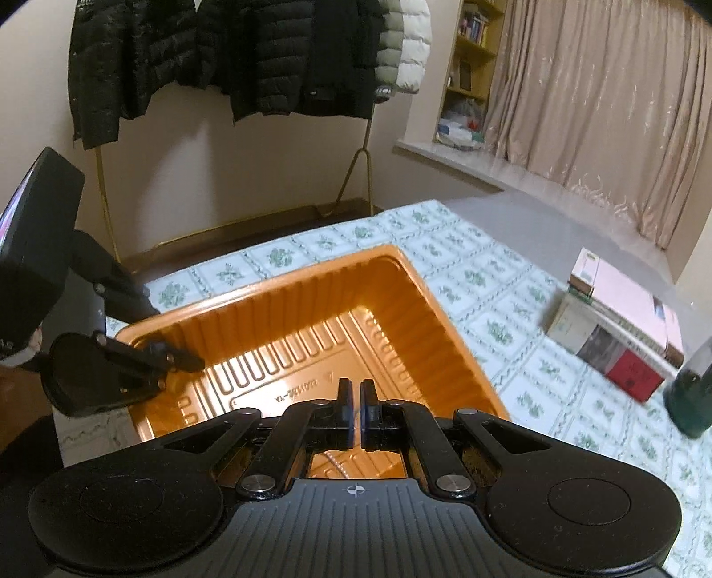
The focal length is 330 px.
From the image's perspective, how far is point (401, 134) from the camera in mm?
1576

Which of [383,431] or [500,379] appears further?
[500,379]

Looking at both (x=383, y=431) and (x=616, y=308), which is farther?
(x=616, y=308)

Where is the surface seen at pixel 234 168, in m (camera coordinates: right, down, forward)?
(-0.514, -0.588, 1.268)

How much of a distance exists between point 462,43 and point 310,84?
142.0 centimetres

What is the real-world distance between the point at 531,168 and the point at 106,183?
7.242ft

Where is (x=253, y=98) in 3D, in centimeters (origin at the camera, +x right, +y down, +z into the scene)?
(-29.5, -60.7, 79.8)

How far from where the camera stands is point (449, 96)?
1.715 m

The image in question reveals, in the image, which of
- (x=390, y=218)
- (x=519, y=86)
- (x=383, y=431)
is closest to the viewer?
(x=383, y=431)

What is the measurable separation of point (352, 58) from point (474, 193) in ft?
2.805

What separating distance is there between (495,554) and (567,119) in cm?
219.1

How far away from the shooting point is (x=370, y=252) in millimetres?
305

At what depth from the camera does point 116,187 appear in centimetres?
96.7

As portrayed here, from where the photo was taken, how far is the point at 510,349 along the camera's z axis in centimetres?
42.1

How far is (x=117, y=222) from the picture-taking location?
3.443 ft

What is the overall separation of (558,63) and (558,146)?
1.821 feet

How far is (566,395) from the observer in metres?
0.365

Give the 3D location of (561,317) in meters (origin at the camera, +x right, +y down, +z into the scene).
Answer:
(0.315, 0.017, 0.439)

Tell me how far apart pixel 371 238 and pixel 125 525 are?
1.882ft

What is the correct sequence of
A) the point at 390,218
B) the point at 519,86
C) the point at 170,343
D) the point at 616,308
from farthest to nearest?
1. the point at 519,86
2. the point at 390,218
3. the point at 616,308
4. the point at 170,343

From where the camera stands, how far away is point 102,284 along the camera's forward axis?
16.9cm

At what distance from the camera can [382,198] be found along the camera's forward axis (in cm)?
179.1

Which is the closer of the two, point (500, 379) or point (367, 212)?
point (500, 379)
